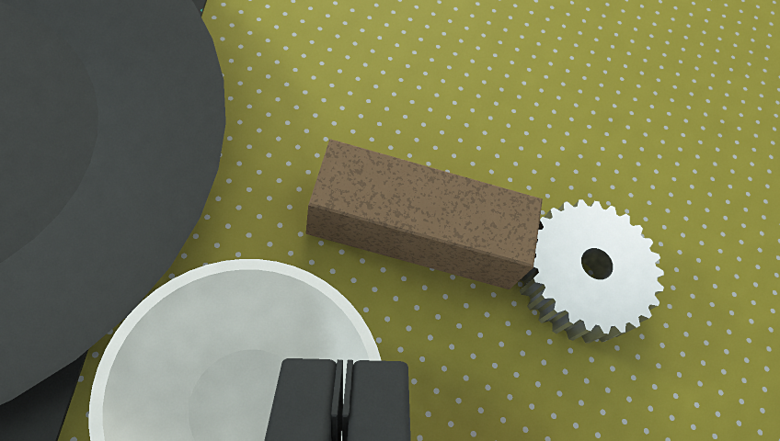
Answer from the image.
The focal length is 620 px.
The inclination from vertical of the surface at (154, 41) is 77 degrees.
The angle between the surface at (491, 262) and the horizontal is 90 degrees.
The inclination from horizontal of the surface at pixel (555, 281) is 0 degrees.
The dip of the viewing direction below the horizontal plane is 64 degrees.
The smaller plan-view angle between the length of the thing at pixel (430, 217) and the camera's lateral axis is 13 degrees.
